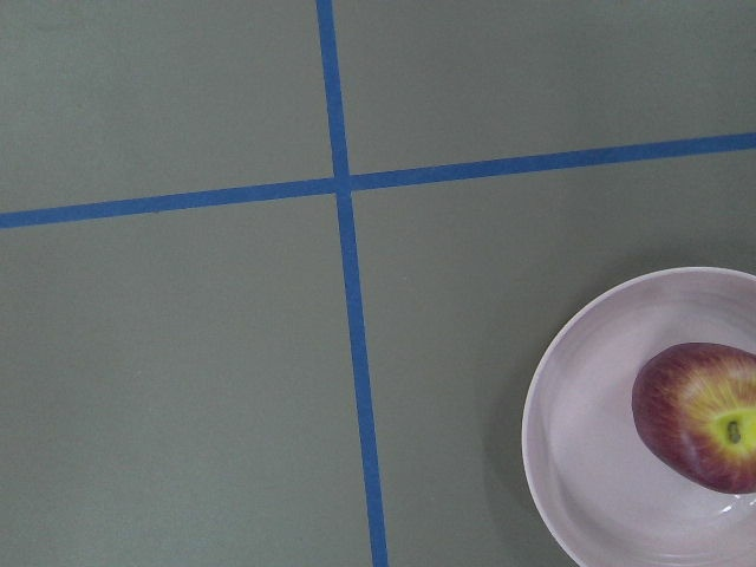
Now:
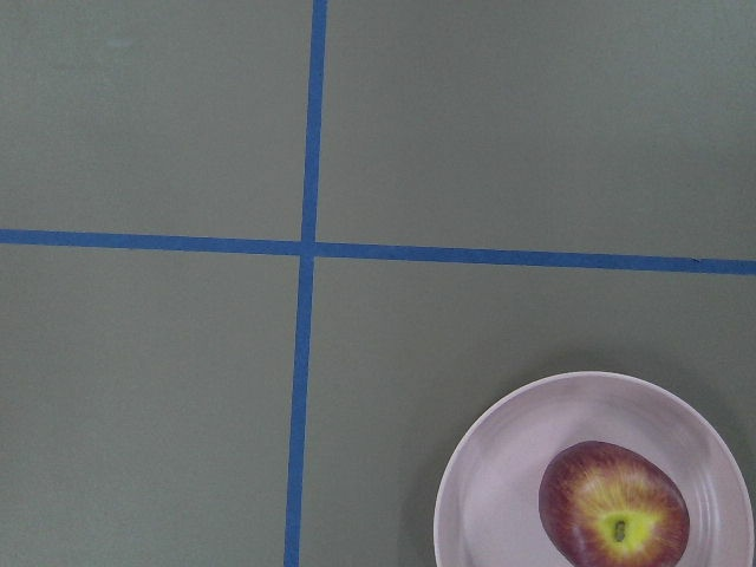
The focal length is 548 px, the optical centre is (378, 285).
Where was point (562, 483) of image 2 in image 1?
[662, 390]
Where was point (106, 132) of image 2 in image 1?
[109, 91]
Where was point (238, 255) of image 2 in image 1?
[269, 202]
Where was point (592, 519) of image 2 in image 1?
[702, 422]
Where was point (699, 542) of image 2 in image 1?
out of view
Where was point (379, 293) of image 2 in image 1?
[427, 220]
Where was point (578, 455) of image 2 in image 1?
[674, 359]
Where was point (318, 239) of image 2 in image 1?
[352, 172]
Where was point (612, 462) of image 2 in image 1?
[716, 359]
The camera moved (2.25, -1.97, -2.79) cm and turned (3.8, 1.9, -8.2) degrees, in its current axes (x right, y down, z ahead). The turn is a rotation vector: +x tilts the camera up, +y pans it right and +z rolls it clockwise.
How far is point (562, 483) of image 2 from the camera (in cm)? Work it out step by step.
In image 1: (662, 390)
Lens distortion: small
With the camera's turn undone = (662, 390) rotated by (-3.8, -1.9, 8.2) degrees = (624, 465)
Shift in x = 624 - 562 = 62 px
Pixels from centre = 624 - 378 = 246 px
Depth = (focal length * move right - pixels from centre * move ahead) / shift = (548 * 2.25 - 246 * (-2.79)) / 62 = (1233 - (-686.34)) / 62 = 1919.34 / 62 = 31.0 cm
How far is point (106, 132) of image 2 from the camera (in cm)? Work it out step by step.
In image 1: (109, 91)
Lens distortion: small
With the camera's turn undone = (109, 91) rotated by (-3.8, -1.9, 8.2) degrees = (121, 91)
Shift in y = 91 - 132 = -41 px
Pixels from centre = 91 - 285 = -194 px
Depth = (focal length * move down - pixels from centre * move ahead) / shift = (548 * (-1.97) - (-194) * (-2.79)) / (-41) = (-1079.56 - 541.26) / (-41) = -1620.82 / (-41) = 39.5 cm
